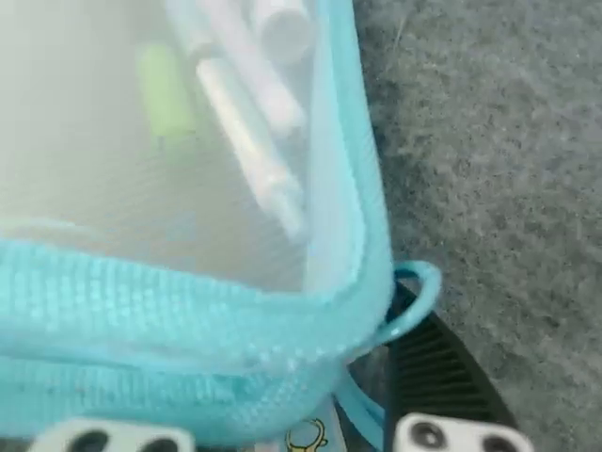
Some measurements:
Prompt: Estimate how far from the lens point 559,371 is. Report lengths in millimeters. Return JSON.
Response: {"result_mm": 145}

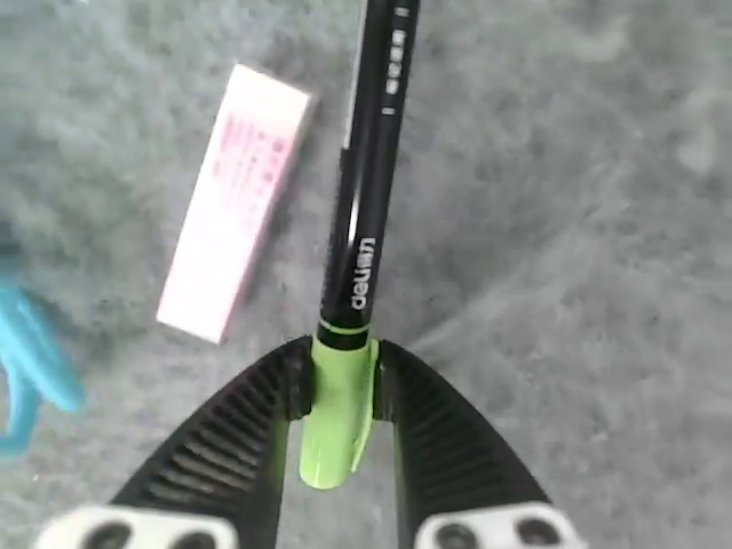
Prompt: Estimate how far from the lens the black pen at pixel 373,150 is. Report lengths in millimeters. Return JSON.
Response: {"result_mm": 100}

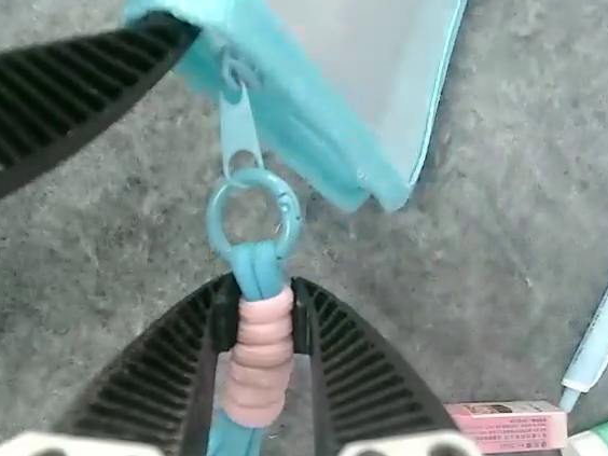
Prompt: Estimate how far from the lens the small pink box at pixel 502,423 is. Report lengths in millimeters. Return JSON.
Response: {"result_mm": 205}

